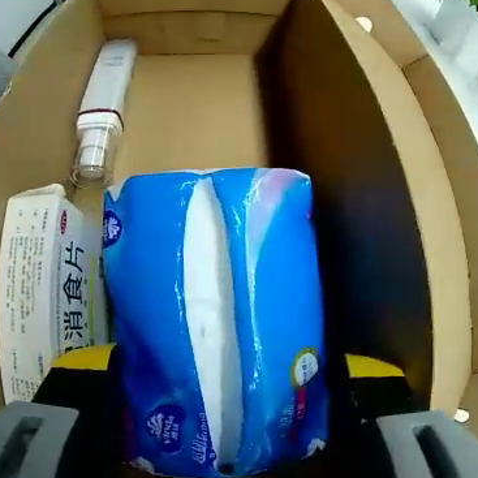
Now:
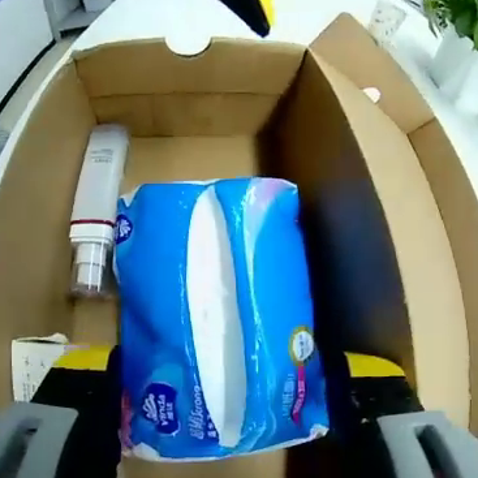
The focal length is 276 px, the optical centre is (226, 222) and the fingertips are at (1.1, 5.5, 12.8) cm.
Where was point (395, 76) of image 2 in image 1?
[386, 9]
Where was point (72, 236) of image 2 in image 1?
[79, 124]
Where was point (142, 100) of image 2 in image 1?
[150, 20]
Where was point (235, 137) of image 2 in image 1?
[236, 57]
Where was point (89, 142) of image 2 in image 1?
[99, 54]
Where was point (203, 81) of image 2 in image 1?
[207, 2]
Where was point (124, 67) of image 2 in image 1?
out of view
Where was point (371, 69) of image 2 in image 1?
[363, 1]
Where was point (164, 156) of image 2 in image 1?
[168, 75]
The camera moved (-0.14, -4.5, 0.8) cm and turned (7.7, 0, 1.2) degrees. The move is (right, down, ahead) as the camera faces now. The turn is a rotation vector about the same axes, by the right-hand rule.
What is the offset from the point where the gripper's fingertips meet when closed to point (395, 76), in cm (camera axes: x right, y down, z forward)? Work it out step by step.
Match in image 1: (386, 9)
Lens distortion: too large to triangulate
Depth: about 16.3 cm
Right of the camera: about 13.2 cm
Down from the camera: about -11.4 cm
From the fingertips = (right, down, depth) - fingertips = (13.2, -11.4, 16.3) - (1.1, 5.5, 12.8) = (12.1, -16.9, 3.5) cm
Would the fingertips close on that exact spot? no
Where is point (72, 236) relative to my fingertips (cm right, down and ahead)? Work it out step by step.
Match in image 1: (79, 124)
Lens distortion: too large to triangulate
Depth: about 14.0 cm
Right of the camera: about -8.8 cm
Down from the camera: about 0.8 cm
From the fingertips = (right, down, depth) - fingertips = (-8.8, 0.8, 14.0) - (1.1, 5.5, 12.8) = (-9.9, -4.7, 1.2) cm
Would the fingertips close on that exact spot? no
